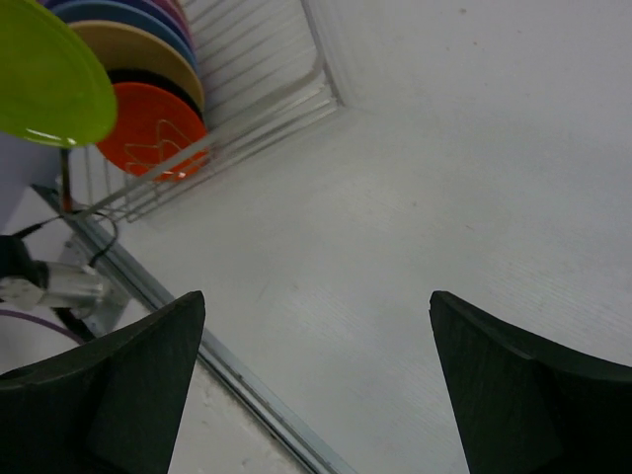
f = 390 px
Check: point [447, 180] nearer than 80 cm to camera? Answer yes or no. Yes
How far are point [254, 107] and point [96, 324] from each other? Answer in centimeters. Round it. Approx. 40 cm
Is it point [254, 107] or point [480, 228] that's farther from the camera? Point [254, 107]
What's the camera's distance to point [295, 135]? Answer in centimeters. Round it. Approx. 50 cm
